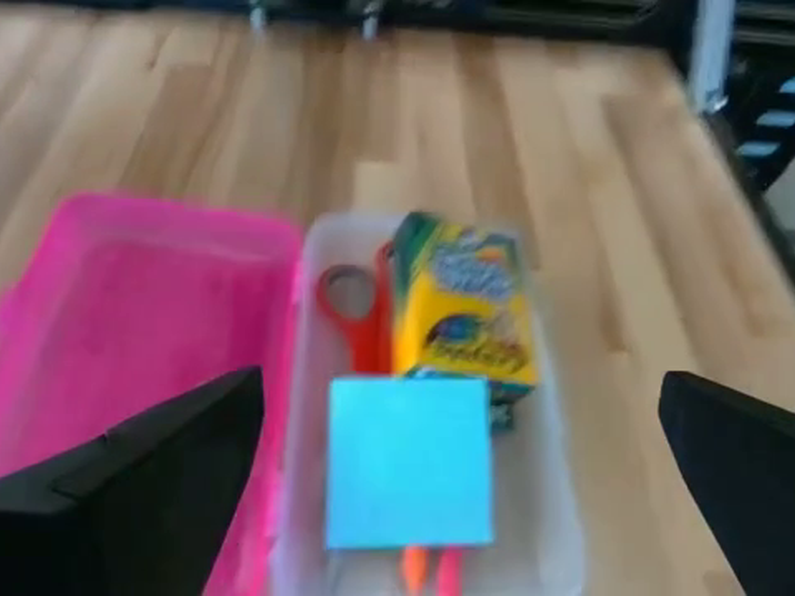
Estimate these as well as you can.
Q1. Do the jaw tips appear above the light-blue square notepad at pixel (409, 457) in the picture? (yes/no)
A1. yes

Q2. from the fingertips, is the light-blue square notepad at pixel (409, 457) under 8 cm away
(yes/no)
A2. no

